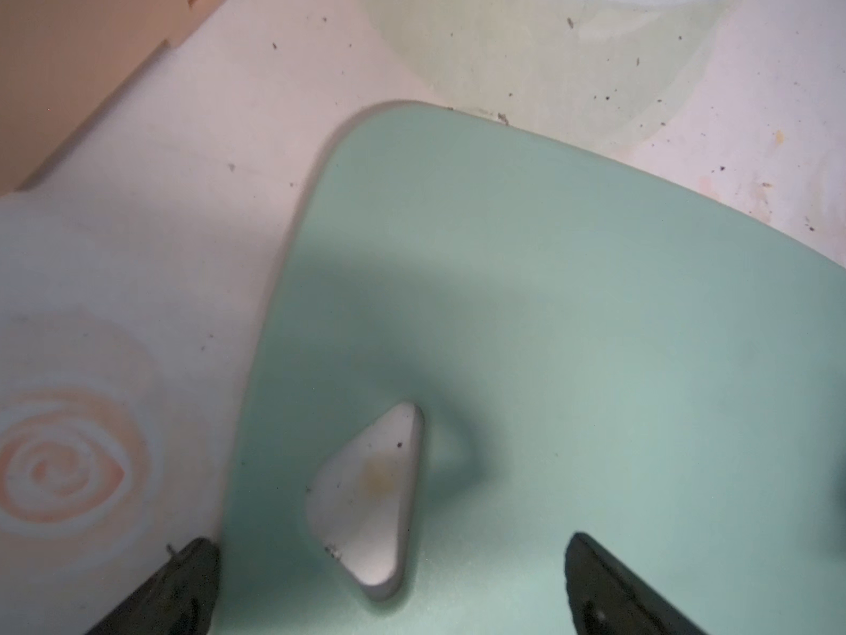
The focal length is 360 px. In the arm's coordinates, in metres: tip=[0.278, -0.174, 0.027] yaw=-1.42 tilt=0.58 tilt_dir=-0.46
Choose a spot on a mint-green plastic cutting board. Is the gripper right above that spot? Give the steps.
Mint-green plastic cutting board: pixel (645, 365)
Spot straight below the gripper: (379, 506)
Error right in the image ~ 0.103 m
Error up in the image ~ 0.036 m
Image right, in the arm's axes = (cos(yaw), sin(yaw)) = (cos(-1.42), sin(-1.42)) = (0.150, -0.989)
Image up, in the arm's axes = (-sin(yaw), cos(yaw)) = (0.989, 0.150)
Move = error right * image right + error up * image up = 0.103 * (0.150, -0.989) + 0.036 * (0.989, 0.150) = (0.051, -0.096) m
New position = tip + move = (0.278, -0.174) + (0.051, -0.096) = (0.329, -0.270) m
Distance to move = sqrt(0.051**2 + (-0.096)**2) = 0.109 m
Lined up (within 0.02 m)? 0.109 >= 0.02, so no
